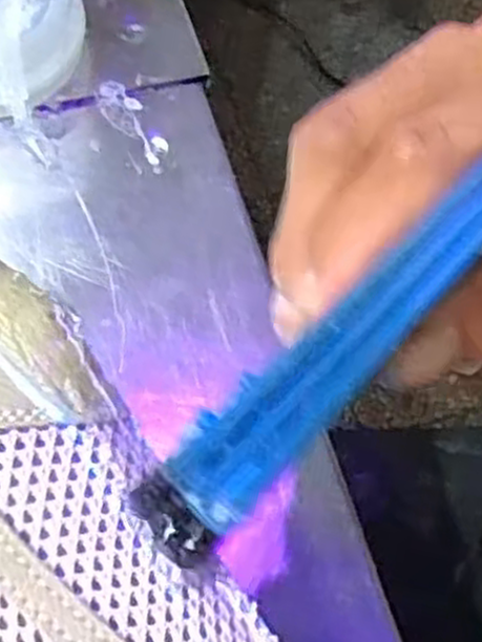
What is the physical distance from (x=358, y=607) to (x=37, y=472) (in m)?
0.147

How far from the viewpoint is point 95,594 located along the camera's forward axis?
0.650 feet

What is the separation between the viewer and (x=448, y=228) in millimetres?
157

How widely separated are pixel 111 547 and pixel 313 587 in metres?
0.123

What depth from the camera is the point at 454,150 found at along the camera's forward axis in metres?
0.168

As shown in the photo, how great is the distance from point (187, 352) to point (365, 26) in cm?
119.7

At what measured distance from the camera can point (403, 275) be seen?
162 mm

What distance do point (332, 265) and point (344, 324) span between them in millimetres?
18

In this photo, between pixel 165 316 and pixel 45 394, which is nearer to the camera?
pixel 45 394

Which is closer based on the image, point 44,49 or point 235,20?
point 44,49

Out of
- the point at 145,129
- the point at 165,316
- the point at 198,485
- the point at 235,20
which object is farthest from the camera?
the point at 235,20

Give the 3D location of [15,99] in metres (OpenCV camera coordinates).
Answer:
(-0.101, -0.100, 0.370)

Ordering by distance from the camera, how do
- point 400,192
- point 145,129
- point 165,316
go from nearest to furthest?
1. point 400,192
2. point 165,316
3. point 145,129

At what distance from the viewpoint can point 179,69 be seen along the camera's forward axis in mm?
408

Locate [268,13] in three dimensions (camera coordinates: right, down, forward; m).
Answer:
(0.046, -0.518, 1.371)

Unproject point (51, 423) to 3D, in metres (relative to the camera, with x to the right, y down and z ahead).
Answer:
(-0.046, 0.025, 0.209)

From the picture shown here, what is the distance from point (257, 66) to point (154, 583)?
4.042ft

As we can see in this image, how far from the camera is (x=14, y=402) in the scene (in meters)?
0.209

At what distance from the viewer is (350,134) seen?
0.183 m

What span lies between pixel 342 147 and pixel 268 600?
182 mm

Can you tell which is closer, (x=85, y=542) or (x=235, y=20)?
(x=85, y=542)

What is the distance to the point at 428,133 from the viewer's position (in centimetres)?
17.1

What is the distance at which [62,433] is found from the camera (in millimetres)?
210
